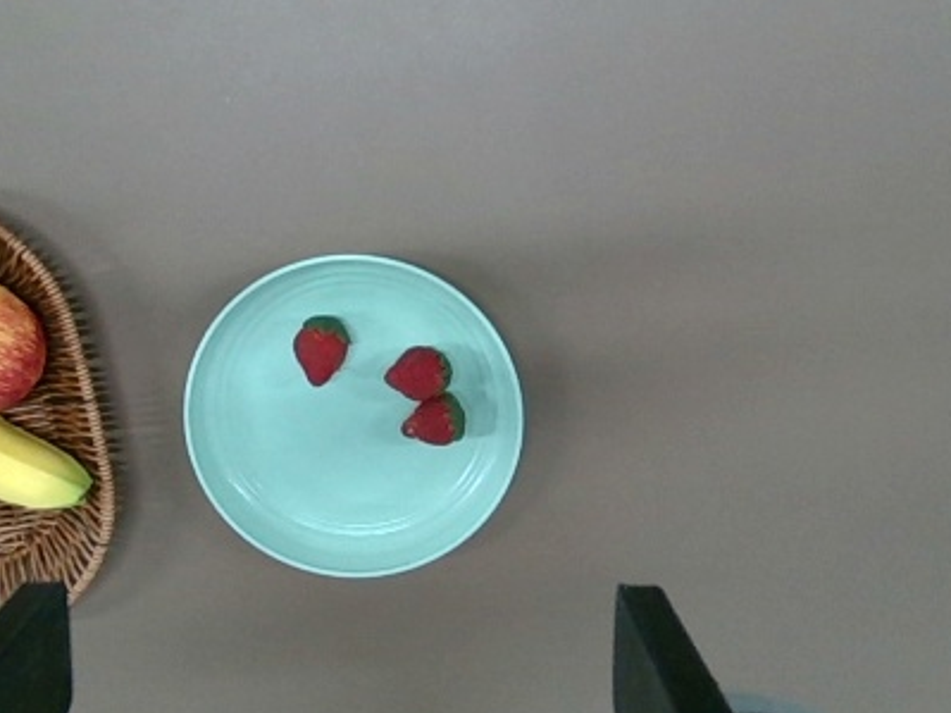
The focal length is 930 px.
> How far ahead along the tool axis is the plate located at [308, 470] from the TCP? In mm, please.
396
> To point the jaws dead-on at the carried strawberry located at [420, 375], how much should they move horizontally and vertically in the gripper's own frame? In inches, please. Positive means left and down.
(-0.8, 1.5)
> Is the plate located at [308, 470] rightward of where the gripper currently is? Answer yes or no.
No.
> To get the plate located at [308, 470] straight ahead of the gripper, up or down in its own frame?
down
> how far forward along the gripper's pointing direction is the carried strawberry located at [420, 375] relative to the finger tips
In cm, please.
36.0
